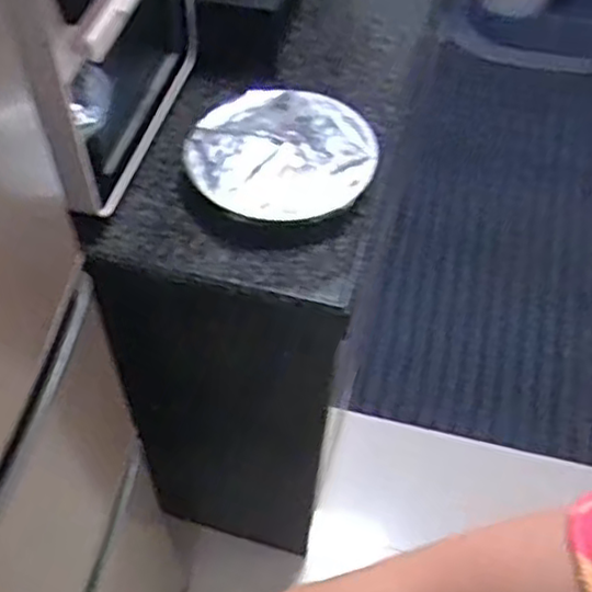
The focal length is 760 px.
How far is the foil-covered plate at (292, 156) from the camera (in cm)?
84.9
